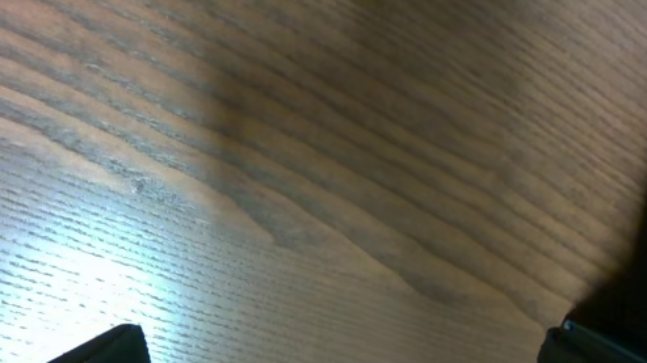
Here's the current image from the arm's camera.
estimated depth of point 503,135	21cm.
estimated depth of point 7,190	16cm.
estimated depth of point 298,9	18cm.
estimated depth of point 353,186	19cm.
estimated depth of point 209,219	18cm.
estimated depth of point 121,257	18cm.
